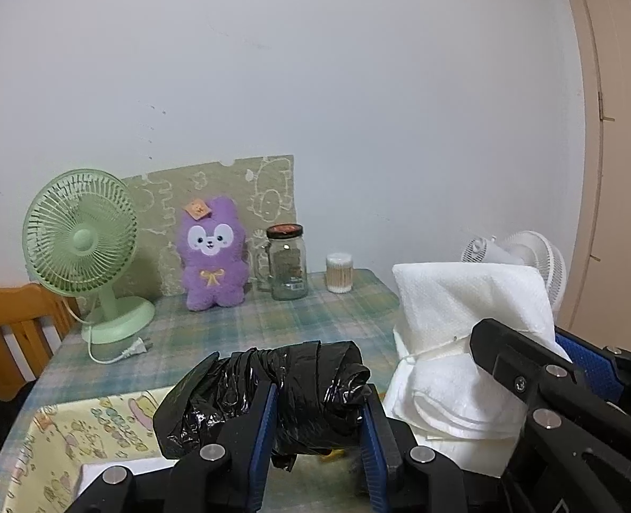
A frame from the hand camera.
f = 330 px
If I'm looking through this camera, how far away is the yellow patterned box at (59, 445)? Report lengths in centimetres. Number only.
21.8
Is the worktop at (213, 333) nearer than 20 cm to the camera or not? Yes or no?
No.
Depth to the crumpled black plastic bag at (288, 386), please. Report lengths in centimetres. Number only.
10.9
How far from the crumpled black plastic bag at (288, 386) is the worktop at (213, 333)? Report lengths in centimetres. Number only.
47.3
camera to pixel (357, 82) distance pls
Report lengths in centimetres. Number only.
66.6
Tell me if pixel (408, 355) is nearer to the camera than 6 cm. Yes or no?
No.
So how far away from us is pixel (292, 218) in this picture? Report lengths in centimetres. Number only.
73.1
